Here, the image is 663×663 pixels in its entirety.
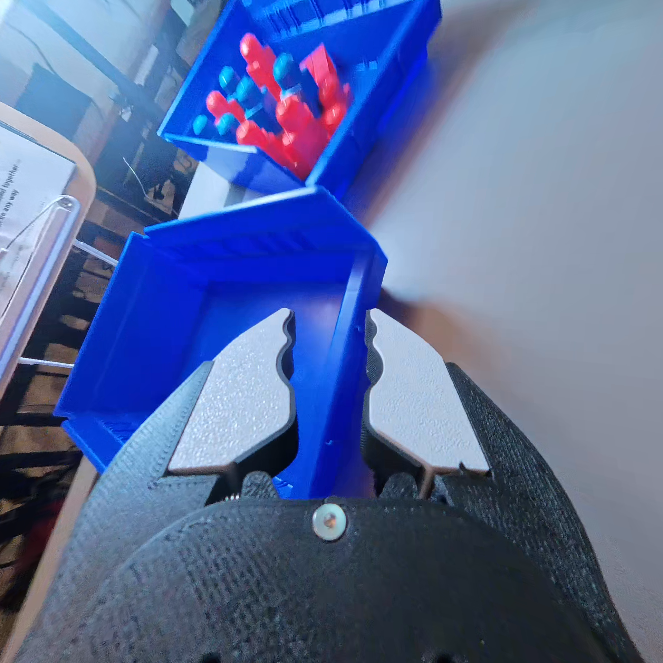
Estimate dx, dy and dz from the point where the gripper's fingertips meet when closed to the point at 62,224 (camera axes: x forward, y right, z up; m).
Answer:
(0.144, -0.279, 0.102)

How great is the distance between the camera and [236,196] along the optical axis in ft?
1.404

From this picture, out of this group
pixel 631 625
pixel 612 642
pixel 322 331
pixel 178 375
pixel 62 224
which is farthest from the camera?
pixel 178 375

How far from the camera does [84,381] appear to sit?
294mm

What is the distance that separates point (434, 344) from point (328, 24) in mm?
384

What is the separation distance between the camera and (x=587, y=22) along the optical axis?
0.691 ft

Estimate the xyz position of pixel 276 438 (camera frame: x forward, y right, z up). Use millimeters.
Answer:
(69, -14, -26)

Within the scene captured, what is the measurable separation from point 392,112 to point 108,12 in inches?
220.87

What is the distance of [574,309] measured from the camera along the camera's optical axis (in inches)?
6.57

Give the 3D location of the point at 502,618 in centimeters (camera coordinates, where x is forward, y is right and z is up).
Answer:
(4.0, 2.5, -4.1)

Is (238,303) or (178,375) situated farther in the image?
(178,375)

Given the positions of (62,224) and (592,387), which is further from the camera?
(62,224)

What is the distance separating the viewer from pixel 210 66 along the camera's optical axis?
0.383 m

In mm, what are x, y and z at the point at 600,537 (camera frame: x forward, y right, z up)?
(136, 131, -101)

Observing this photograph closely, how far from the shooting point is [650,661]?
0.388ft

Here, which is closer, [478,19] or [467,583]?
[467,583]

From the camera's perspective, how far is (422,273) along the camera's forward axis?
22.7 cm

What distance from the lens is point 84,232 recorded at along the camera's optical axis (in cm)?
127.9

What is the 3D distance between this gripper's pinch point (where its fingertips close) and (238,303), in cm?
23.0

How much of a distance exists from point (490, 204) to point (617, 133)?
0.078 meters

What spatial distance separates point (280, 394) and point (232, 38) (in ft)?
1.755

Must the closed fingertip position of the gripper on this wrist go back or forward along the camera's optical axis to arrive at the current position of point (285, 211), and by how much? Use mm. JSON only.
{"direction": "forward", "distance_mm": 44}

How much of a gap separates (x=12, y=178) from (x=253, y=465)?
0.407 m

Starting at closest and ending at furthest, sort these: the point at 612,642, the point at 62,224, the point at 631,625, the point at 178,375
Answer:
the point at 612,642 < the point at 631,625 < the point at 62,224 < the point at 178,375

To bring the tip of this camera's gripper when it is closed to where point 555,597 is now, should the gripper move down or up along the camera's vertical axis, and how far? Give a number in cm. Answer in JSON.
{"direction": "down", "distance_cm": 4.9}

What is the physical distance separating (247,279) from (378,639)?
33.4 cm

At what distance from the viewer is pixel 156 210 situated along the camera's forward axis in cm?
190.9
